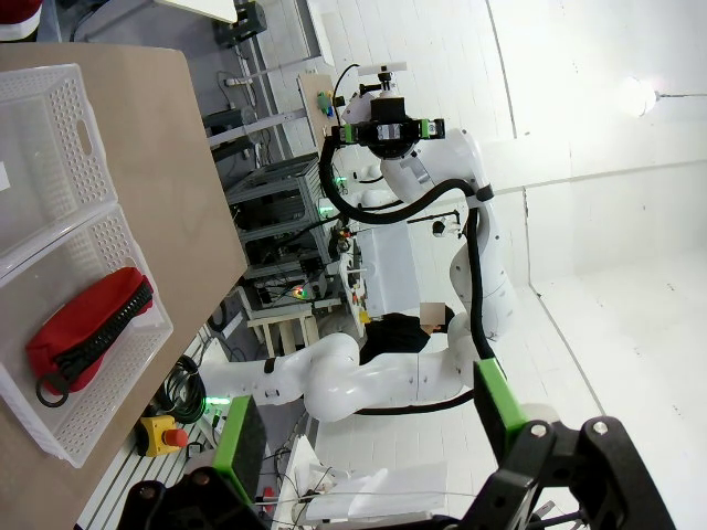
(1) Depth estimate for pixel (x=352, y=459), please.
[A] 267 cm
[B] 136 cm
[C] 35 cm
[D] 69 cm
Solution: A
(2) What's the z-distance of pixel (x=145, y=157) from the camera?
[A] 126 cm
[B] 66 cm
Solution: B
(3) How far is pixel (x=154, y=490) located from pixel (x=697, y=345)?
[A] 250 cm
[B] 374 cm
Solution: B
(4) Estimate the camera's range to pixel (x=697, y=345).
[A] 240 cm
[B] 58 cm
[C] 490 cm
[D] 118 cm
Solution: A
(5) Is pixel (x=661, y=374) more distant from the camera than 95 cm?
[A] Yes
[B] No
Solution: A
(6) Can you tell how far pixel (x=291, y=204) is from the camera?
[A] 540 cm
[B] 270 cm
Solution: B
